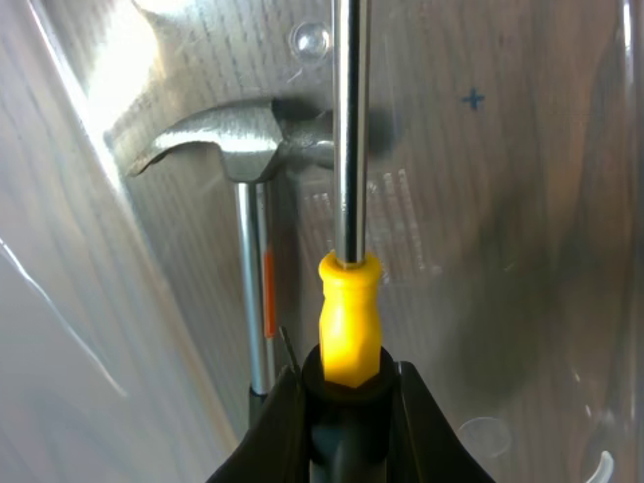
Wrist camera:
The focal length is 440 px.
the spot at pixel column 570, row 374 distance to camera	152 millimeters
closer to viewer the spot at pixel column 459, row 239 vs the spot at pixel column 200, row 325	the spot at pixel column 459, row 239
farther from lens, the spot at pixel column 403, row 141 or the spot at pixel column 254, row 442	the spot at pixel column 403, row 141
dist the spot at pixel column 200, row 325 to the spot at pixel column 459, row 239	103 millimeters
range to the spot at pixel column 596, row 332	143 millimeters
